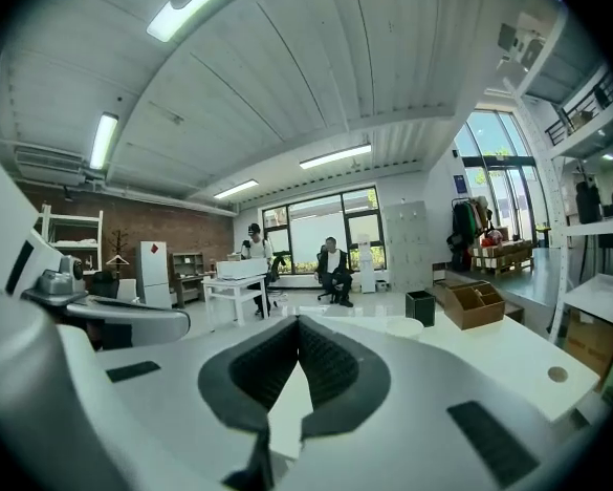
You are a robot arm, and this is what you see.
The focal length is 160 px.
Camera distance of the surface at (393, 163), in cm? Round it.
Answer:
321 cm
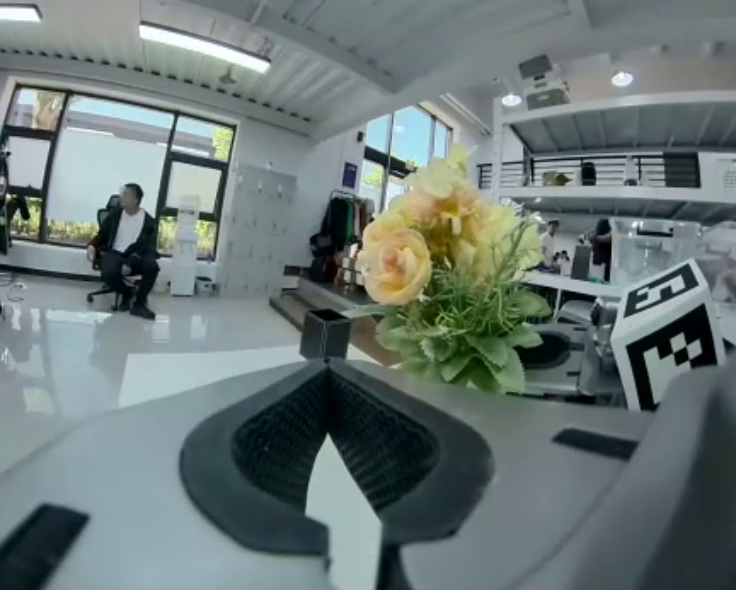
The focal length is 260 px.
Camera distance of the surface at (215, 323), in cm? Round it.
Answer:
232 cm
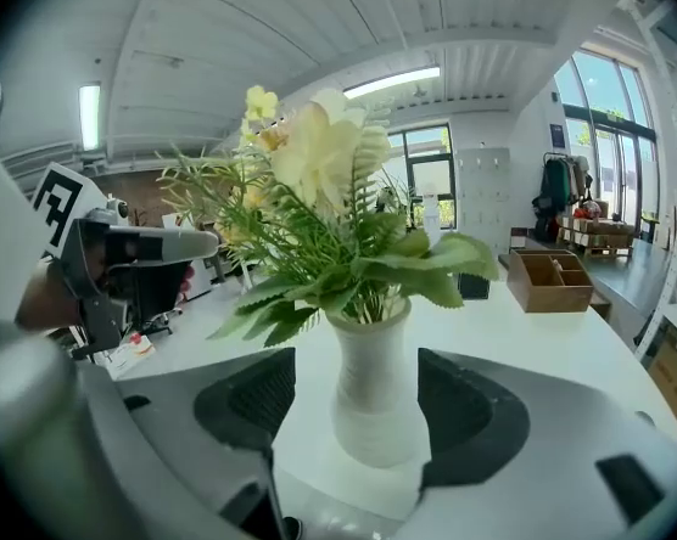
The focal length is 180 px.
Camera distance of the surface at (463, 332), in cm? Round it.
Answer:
32 cm
